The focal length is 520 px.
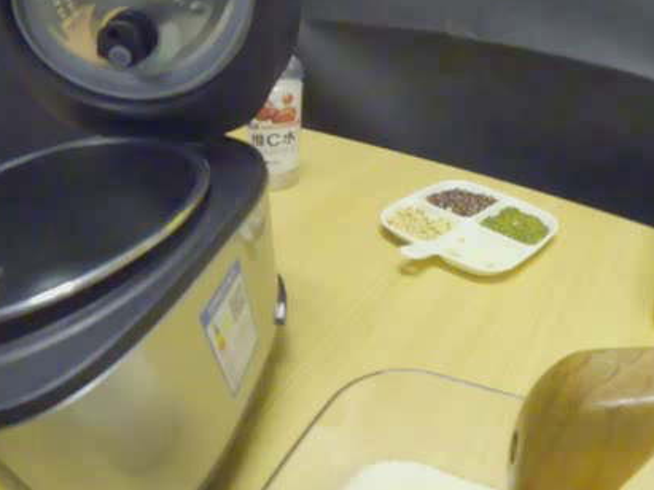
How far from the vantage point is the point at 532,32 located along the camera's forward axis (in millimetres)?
623

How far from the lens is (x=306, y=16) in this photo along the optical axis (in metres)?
0.792

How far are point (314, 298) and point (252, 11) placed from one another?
0.888 ft

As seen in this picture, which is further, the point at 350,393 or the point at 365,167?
the point at 365,167

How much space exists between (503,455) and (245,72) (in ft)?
0.957

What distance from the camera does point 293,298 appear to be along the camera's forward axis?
42.6cm

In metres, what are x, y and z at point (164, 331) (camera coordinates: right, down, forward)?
(-0.066, 0.034, 0.190)

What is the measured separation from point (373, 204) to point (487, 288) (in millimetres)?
193

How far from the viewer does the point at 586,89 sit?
0.612 m

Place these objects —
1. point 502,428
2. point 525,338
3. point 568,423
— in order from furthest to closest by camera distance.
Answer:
point 525,338 > point 502,428 > point 568,423

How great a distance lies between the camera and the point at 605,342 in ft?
1.186

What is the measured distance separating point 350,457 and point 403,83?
64.0cm

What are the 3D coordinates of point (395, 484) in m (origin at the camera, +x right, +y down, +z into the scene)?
(0.028, 0.147, 0.253)

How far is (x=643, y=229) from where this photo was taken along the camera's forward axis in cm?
53.1

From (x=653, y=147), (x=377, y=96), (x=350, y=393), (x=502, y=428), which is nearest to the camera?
(x=502, y=428)

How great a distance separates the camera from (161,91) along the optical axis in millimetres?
278

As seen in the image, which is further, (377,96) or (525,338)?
(377,96)

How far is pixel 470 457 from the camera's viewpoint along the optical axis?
10.99 inches

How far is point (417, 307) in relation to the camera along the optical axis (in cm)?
41.2

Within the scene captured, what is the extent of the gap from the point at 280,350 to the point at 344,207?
24.1 cm

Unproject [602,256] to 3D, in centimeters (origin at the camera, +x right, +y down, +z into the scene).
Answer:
(28.4, 1.1, 47.6)

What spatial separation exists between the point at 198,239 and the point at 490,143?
0.609m

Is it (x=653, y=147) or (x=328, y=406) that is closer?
(x=328, y=406)
